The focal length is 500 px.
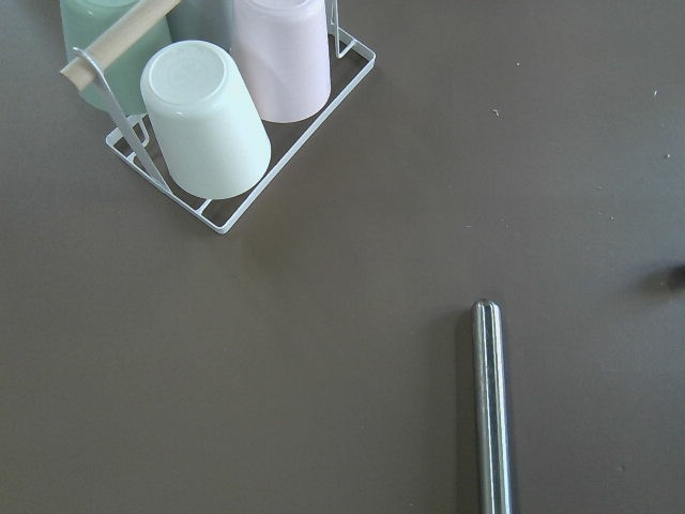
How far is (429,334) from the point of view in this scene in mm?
425

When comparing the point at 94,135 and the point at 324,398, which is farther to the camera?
the point at 94,135

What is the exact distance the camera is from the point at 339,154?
46.2 cm

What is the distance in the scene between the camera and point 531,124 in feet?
1.602

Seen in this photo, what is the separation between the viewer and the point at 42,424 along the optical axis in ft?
1.246

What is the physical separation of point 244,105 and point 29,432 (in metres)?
0.296

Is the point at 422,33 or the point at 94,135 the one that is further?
the point at 422,33

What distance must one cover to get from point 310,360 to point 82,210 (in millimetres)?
234

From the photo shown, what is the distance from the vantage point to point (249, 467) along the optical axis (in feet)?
1.263

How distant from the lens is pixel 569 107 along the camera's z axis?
497 millimetres

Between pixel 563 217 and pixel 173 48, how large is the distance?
36.0 cm

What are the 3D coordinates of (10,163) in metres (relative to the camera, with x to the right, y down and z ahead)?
(-0.290, -0.084, 0.432)

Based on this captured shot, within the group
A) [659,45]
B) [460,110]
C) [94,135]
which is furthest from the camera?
[659,45]

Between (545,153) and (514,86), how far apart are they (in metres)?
0.077

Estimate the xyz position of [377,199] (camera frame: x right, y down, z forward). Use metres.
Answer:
(0.031, -0.055, 0.453)

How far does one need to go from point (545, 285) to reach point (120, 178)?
38.8 cm

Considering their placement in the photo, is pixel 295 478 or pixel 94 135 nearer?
pixel 295 478

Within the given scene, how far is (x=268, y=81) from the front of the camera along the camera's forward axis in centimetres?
34.0

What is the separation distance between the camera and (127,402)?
390mm

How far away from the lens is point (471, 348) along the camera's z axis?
424 millimetres

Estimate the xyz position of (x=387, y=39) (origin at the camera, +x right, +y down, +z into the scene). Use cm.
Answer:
(4.5, -22.2, 50.0)

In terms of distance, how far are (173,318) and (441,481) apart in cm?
25.2

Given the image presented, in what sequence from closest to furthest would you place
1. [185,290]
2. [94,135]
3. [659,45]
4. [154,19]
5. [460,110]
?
[154,19]
[185,290]
[94,135]
[460,110]
[659,45]
